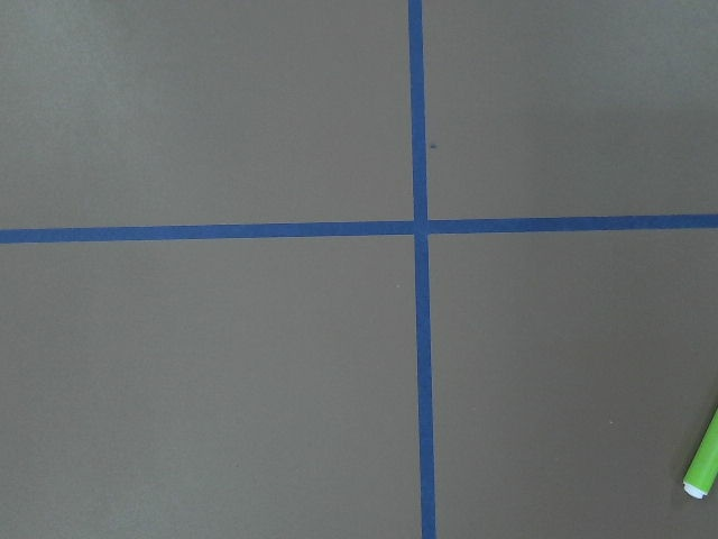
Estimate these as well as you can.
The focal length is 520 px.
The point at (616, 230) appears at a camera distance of 37.6 cm.
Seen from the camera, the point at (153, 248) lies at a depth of 38.1 cm.
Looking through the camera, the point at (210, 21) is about 38.7 cm away.
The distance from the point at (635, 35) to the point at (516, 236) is 17.3 cm.
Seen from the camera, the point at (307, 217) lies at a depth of 38.0 cm.
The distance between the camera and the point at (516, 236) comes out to 37.7 cm.
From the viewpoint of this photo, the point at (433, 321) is 37.6 cm away.
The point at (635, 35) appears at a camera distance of 38.1 cm.
